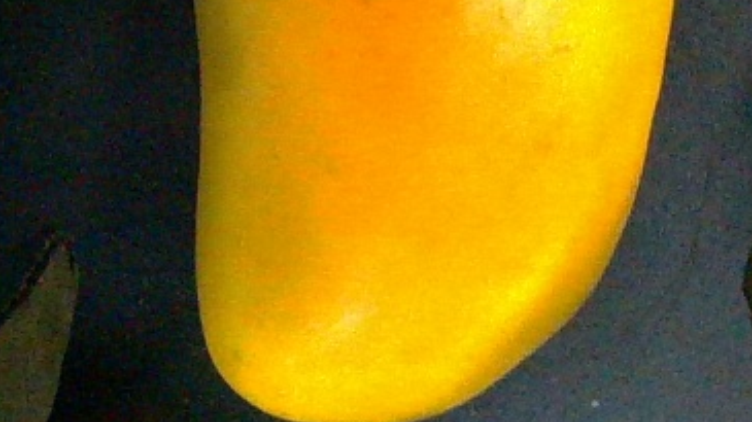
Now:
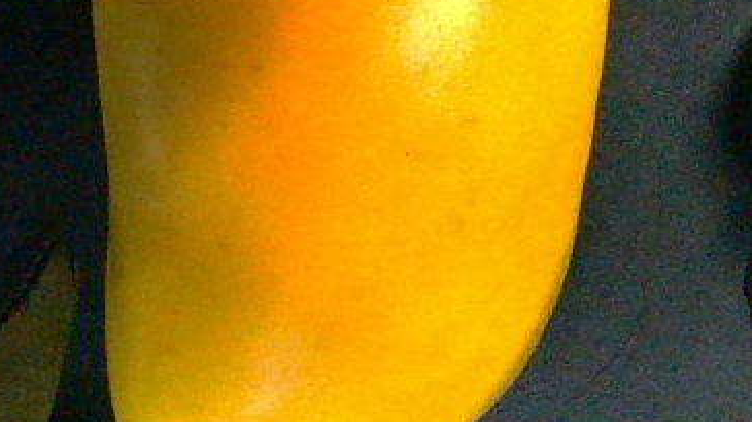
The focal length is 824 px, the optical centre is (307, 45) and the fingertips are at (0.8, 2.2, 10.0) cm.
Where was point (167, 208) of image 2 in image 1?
[269, 132]
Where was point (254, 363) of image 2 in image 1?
[348, 277]
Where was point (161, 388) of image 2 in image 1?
[255, 302]
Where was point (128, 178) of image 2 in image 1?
[226, 107]
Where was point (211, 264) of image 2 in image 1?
[311, 183]
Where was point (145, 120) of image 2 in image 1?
[246, 50]
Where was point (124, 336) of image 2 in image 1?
[217, 254]
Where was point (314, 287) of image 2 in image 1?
[416, 204]
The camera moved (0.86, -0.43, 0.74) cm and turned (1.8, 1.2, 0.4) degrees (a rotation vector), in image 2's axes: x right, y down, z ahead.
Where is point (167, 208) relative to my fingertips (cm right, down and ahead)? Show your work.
In image 1: (269, 132)
Lens distortion: small
Corrected for the turn = (269, 132) rotated by (-1.8, -1.2, -0.4) degrees = (252, 159)
Parallax in x = 252 − 167 = 85 px
Pixels from centre = 252 − 307 = -55 px
Depth = (focal length × move right − pixels from centre × move ahead) ÷ parallax = (824 × 0.86 − (-55) × 0.74) ÷ 85 = (708.64 − (-40.7)) ÷ 85 = 749.34 ÷ 85 = 8.8 cm
Right of the camera = (x − centre x) × depth ÷ focal length = (167 − 307) × 8.8 ÷ 824 = -1.5 cm
Down from the camera = (y − centre y) × depth ÷ focal length = (208 − 45) × 8.8 ÷ 824 = 1.7 cm
Offset = (right, down, depth) − fingertips = (-1.5, 1.7, 8.8) − (0.8, 2.2, 10.0) = (-2.3, -0.5, -1.2) cm
If I closed now, would that point be between the fingertips? maybe
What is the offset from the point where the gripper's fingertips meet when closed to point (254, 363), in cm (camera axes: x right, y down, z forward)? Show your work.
In image 1: (348, 277)
Lens distortion: small
Corrected for the turn = (348, 277) rotated by (-1.8, -1.2, -0.4) degrees = (333, 305)
Parallax in x = 333 − 254 = 79 px
Pixels from centre = 333 − 307 = 26 px
Depth = (focal length × move right − pixels from centre × move ahead) ÷ parallax = (824 × 0.86 − 26 × 0.74) ÷ 79 = (708.64 − 19.24) ÷ 79 = 689.4 ÷ 79 = 8.7 cm
Right of the camera = (x − centre x) × depth ÷ focal length = (254 − 307) × 8.7 ÷ 824 = -0.6 cm
Down from the camera = (y − centre y) × depth ÷ focal length = (363 − 45) × 8.7 ÷ 824 = 3.4 cm
Offset = (right, down, depth) − fingertips = (-0.6, 3.4, 8.7) − (0.8, 2.2, 10.0) = (-1.4, 1.2, -1.3) cm
If I closed now, would that point be between the fingertips? yes
